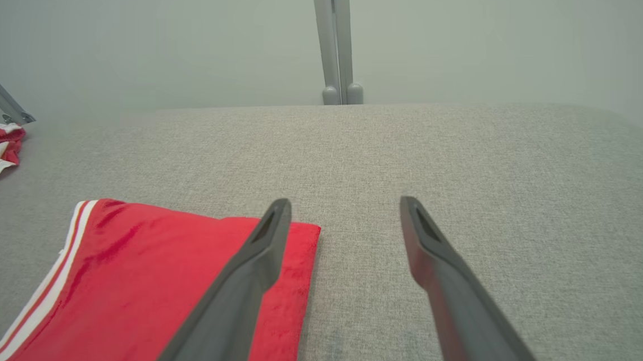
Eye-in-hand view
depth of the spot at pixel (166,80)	71 centimetres
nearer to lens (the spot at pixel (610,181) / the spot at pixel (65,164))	The spot at pixel (610,181)
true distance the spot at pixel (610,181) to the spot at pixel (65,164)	62 centimetres
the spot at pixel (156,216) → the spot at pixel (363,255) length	18 centimetres
